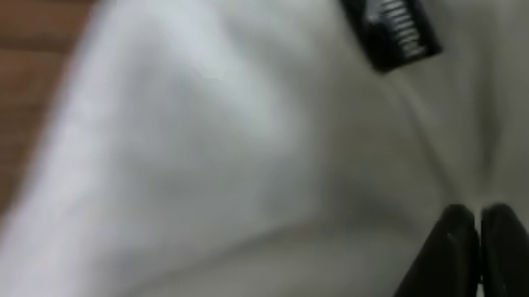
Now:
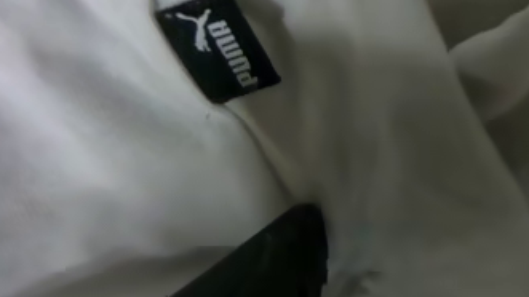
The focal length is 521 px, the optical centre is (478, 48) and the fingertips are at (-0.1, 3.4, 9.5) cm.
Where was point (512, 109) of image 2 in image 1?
out of view
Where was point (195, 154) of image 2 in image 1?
[361, 119]
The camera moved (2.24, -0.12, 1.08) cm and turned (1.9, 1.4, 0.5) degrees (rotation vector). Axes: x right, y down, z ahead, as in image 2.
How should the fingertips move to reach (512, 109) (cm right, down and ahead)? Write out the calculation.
Match in image 1: out of view, so can't triangulate
Depth ≈ 9.0 cm
Right of the camera = (x − centre x) × depth ÷ focal length = (512 − 478) × 9.0 ÷ 521 = 0.6 cm
Down from the camera = (y − centre y) × depth ÷ focal length = (109 − 48) × 9.0 ÷ 521 = 1.1 cm
From the fingertips = (right, down, depth) − fingertips = (0.6, 1.1, 9.0) − (-0.1, 3.4, 9.5) = (0.7, -2.3, -0.5) cm
If I closed now, would that point be between the fingertips? no
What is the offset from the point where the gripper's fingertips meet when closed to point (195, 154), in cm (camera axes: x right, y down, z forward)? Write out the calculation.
Match in image 1: (361, 119)
Lens distortion: small
Without the rotation = (361, 119) rotated by (-1.9, -1.4, -0.5) degrees = (348, 138)
Disparity in x = 348 − 195 = 153 px
Pixels from centre = 348 − 478 = -130 px
Depth = (focal length × move right − pixels from centre × move ahead) ÷ disparity = (521 × 2.24 − (-130) × 1.08) ÷ 153 = (1167.04 − (-140.4)) ÷ 153 = 1307.44 ÷ 153 = 8.5 cm
Right of the camera = (x − centre x) × depth ÷ focal length = (195 − 478) × 8.5 ÷ 521 = -4.6 cm
Down from the camera = (y − centre y) × depth ÷ focal length = (154 − 48) × 8.5 ÷ 521 = 1.7 cm
From the fingertips = (right, down, depth) − fingertips = (-4.6, 1.7, 8.5) − (-0.1, 3.4, 9.5) = (-4.5, -1.7, -1.0) cm
If I closed now, would that point be between the fingertips? no
